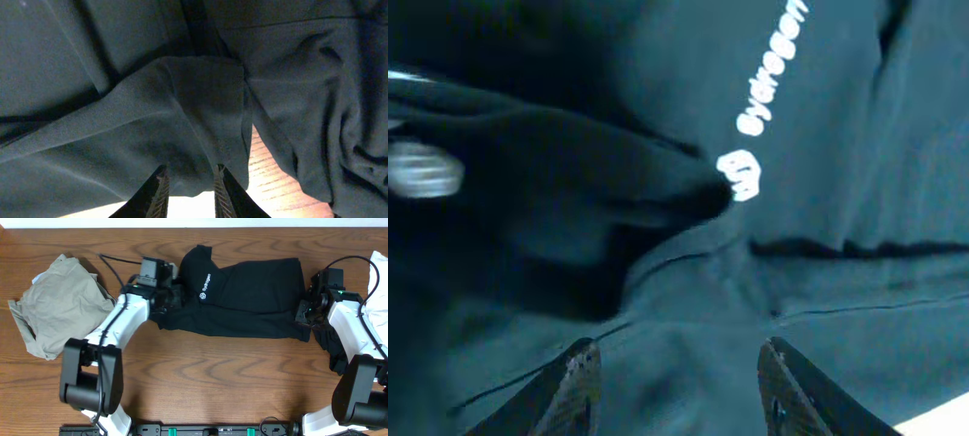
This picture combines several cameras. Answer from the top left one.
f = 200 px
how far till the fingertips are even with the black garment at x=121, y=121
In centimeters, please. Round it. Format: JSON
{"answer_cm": 5}

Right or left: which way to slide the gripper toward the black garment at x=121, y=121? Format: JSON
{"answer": "left"}

